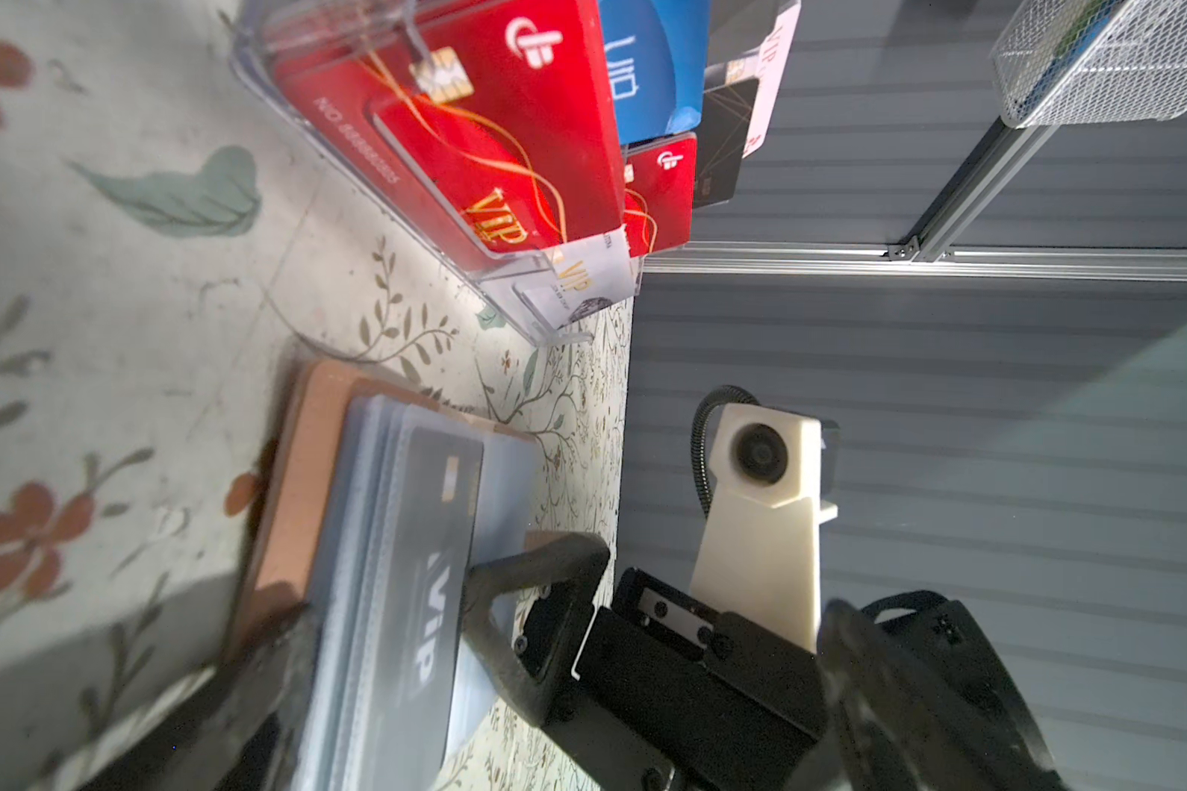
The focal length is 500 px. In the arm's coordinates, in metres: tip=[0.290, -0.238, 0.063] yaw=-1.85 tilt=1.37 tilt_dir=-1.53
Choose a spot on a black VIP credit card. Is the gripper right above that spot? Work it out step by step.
Black VIP credit card: at (428, 554)
Going straight down, the gripper lands at: (363, 605)
Error right in the picture ~ 0.026 m
Error up in the picture ~ -0.003 m
Picture right, in the arm's axes = (cos(yaw), sin(yaw)) = (cos(-1.85), sin(-1.85)) = (-0.276, -0.961)
Picture up, in the arm's axes = (-sin(yaw), cos(yaw)) = (0.961, -0.276)
Move = error right * picture right + error up * picture up = 0.026 * (-0.276, -0.961) + (-0.003) * (0.961, -0.276) = (-0.010, -0.024) m
New position = tip + move = (0.290, -0.238) + (-0.010, -0.024) = (0.280, -0.262) m
Length of the move = sqrt((-0.010)**2 + (-0.024)**2) = 0.026 m
Lined up (within 0.02 m)? 0.026 >= 0.02, so no
